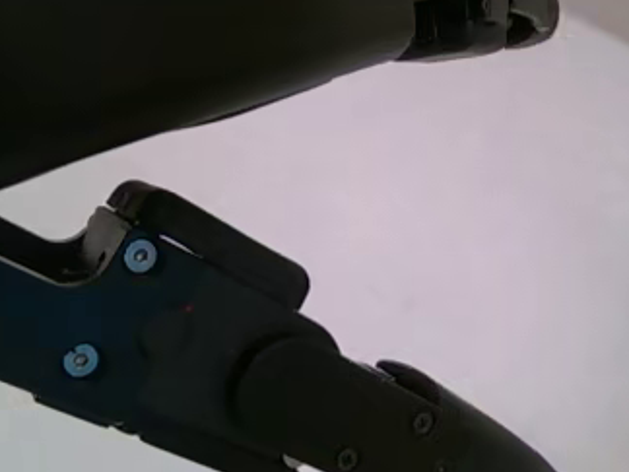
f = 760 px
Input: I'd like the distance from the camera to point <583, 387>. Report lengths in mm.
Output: 381 millimetres
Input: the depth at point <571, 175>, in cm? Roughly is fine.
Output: 50 centimetres
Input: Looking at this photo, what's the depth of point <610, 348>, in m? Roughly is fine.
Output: 0.41 metres
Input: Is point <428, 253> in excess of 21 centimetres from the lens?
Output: Yep
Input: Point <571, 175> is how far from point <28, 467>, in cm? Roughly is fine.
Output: 38 centimetres
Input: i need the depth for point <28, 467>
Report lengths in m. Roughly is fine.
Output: 0.27 metres
